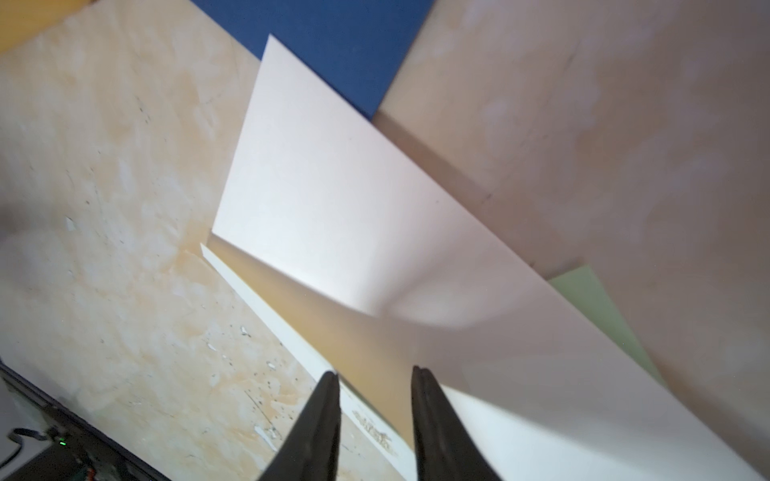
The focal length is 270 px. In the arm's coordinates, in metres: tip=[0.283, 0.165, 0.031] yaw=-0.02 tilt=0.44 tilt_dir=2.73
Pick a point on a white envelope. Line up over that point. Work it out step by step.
White envelope: pixel (333, 200)
Where the gripper would land: (398, 344)
Gap right in the picture ~ -0.025 m
Gap up in the picture ~ 0.057 m
Picture right, in the arm's axes = (cos(yaw), sin(yaw)) = (cos(-0.02), sin(-0.02)) = (1.000, -0.020)
Picture up, in the arm's axes = (-sin(yaw), cos(yaw)) = (0.020, 1.000)
Move = gap right * picture right + gap up * picture up = -0.025 * (1.000, -0.020) + 0.057 * (0.020, 1.000) = (-0.024, 0.058) m
Target = tip + move = (0.283, 0.165) + (-0.024, 0.058) = (0.259, 0.223) m
Distance to move = sqrt((-0.024)**2 + 0.058**2) = 0.063 m
Already lined up (within 0.02 m)? 0.063 >= 0.02, so no
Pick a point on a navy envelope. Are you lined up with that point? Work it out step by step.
Navy envelope: pixel (333, 46)
Where the gripper would land: (398, 344)
Gap right in the picture ~ -0.022 m
Gap up in the picture ~ 0.104 m
Picture right, in the arm's axes = (cos(yaw), sin(yaw)) = (cos(-0.02), sin(-0.02)) = (1.000, -0.020)
Picture up, in the arm's axes = (-sin(yaw), cos(yaw)) = (0.020, 1.000)
Move = gap right * picture right + gap up * picture up = -0.022 * (1.000, -0.020) + 0.104 * (0.020, 1.000) = (-0.020, 0.104) m
Target = tip + move = (0.283, 0.165) + (-0.020, 0.104) = (0.263, 0.269) m
Distance to move = sqrt((-0.020)**2 + 0.104**2) = 0.106 m
Lined up (within 0.02 m)? 0.106 >= 0.02, so no
